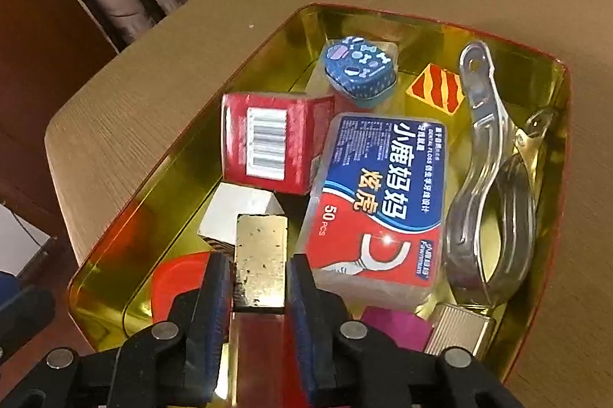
1. For a 2 centimeters opening, is the red barcode box narrow enough? (Y/N)
N
2. Looking at this photo, what's the depth of the red barcode box? Tell me briefly.
Depth: 17.8 centimeters.
